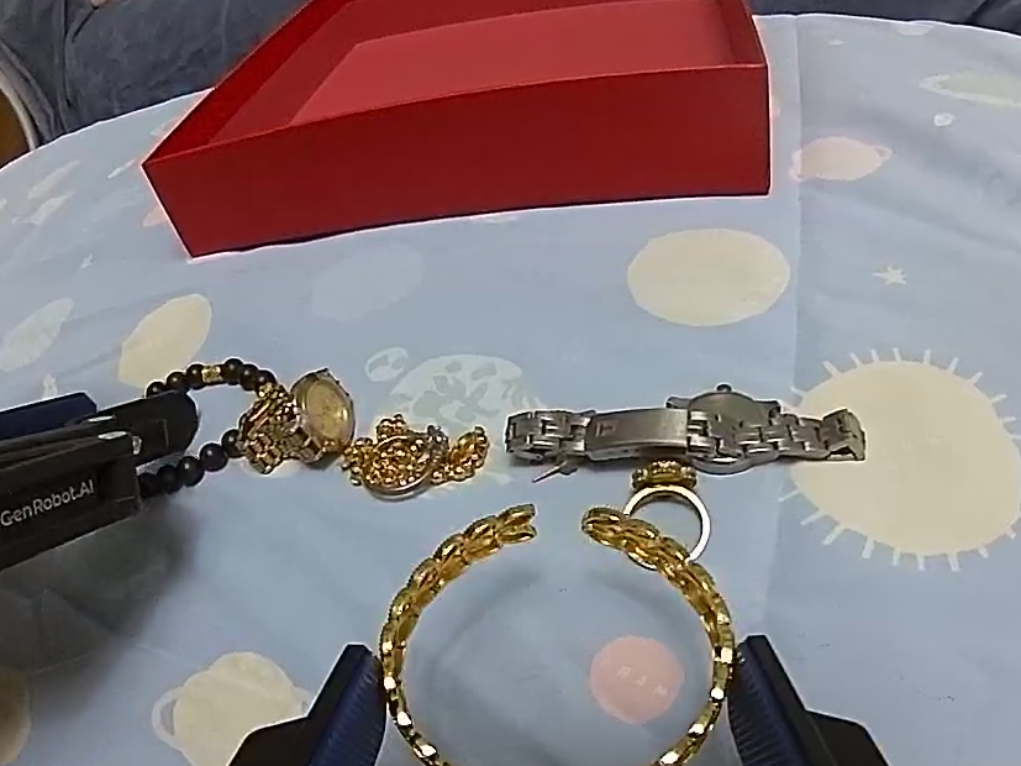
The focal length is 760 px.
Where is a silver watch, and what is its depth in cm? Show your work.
Pixel: (724, 431)
Edge pixels: (507, 450), (853, 415)
Span in the image = √((853 - 507)² + (450 - 415)²) = 348 px
True span ≈ 8.7 cm
Depth = focal length × true span / span in the image = 760 × 8.7 / 348 = 19.0 cm
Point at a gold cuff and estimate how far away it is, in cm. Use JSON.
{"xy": [608, 526], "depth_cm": 14.5}
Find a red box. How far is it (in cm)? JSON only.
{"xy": [477, 36], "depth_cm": 39.8}
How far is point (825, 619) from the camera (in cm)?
15.1
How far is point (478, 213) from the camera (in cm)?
26.9
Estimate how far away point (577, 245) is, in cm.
24.6
